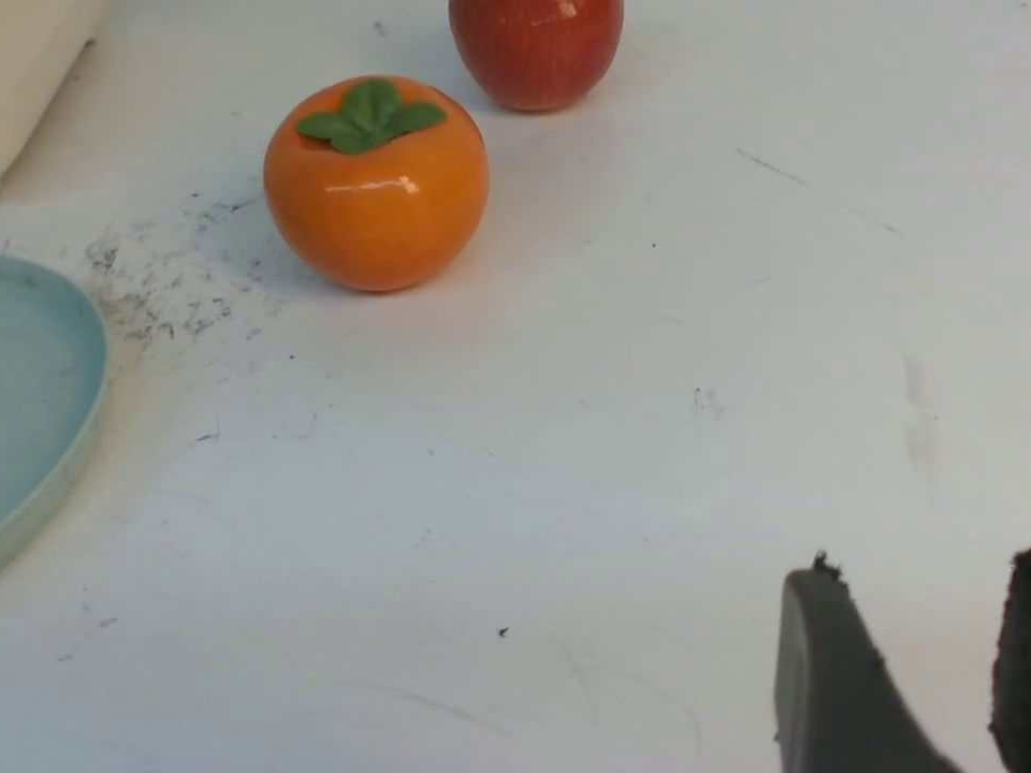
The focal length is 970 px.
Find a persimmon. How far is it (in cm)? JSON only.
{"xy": [376, 159], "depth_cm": 33.5}
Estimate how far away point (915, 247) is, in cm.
37.7
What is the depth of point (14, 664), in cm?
26.1
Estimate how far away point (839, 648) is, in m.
0.092
